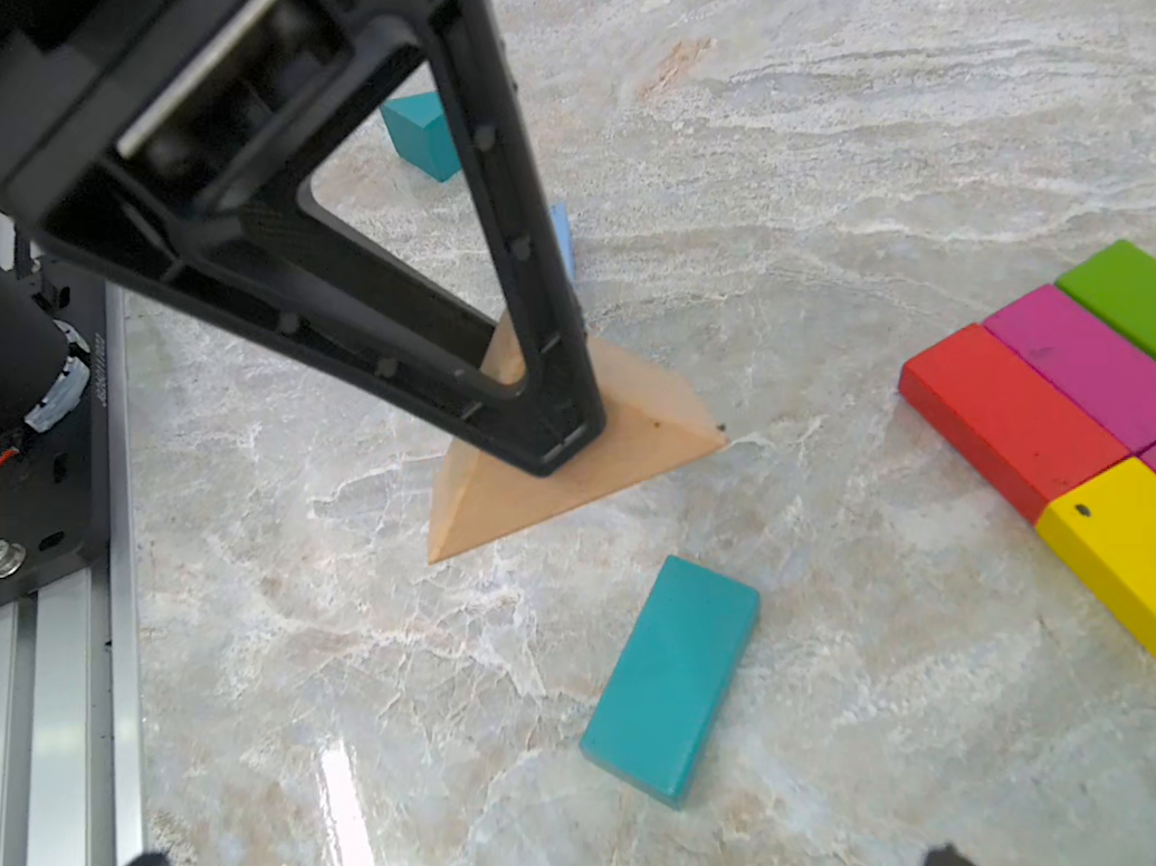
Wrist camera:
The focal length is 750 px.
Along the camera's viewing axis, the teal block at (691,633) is 216 mm out.
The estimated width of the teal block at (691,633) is 30 mm.
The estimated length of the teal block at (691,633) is 60 mm.
